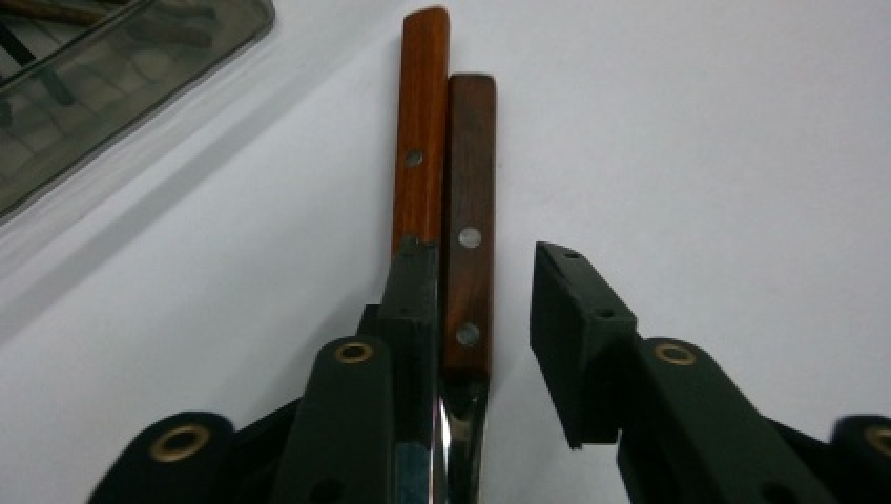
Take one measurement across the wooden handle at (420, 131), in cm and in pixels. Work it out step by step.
Real span ≈ 1.4 cm
Edges: (397, 130), (443, 132)
Apparent span = √((443 − 397)² + (132 − 130)²) = 46 px
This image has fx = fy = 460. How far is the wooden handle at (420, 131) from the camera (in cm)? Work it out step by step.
Depth = focal length × real span ÷ apparent span = 460 × 1.4 ÷ 46 = 14.0 cm
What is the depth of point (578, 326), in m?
0.07
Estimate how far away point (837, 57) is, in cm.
17.6
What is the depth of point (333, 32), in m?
0.17
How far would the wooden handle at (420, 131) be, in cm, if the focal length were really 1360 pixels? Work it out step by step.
Depth = focal length × real span ÷ apparent span = 1360 × 1.4 ÷ 46 = 41.4 cm
